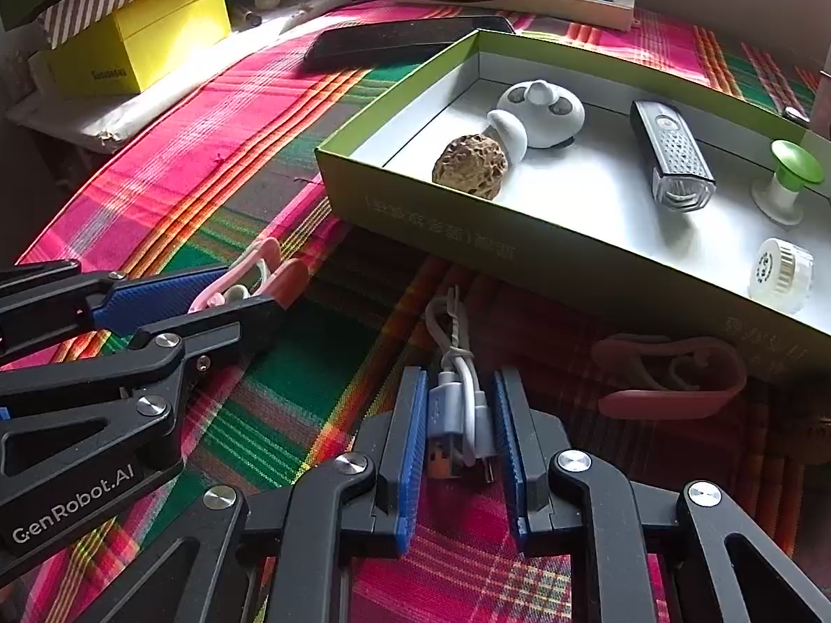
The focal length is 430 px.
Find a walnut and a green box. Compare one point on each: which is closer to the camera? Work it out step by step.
Walnut: pixel (472, 164), depth ≈ 15.4 cm
Green box: pixel (580, 234), depth ≈ 11.7 cm
Comparison: 11.7 < 15.4
Closer to the camera: green box
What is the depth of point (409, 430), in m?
0.090
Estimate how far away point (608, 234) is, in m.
0.166
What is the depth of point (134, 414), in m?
0.066
